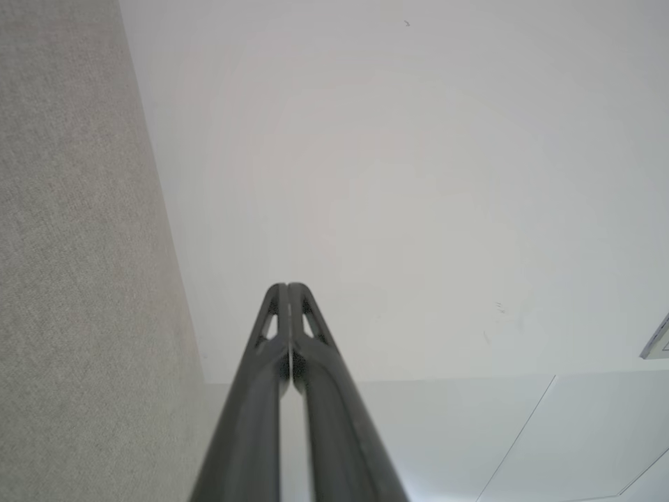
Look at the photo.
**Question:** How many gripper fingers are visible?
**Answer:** Two

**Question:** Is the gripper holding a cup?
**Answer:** No, the gripper isn't holding a cup.

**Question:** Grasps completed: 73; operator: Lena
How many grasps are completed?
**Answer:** 73 grasps

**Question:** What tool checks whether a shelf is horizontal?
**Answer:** A spirit level

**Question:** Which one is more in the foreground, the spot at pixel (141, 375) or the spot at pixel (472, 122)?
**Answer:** the spot at pixel (141, 375)

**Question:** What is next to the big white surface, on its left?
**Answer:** A grey textured surface

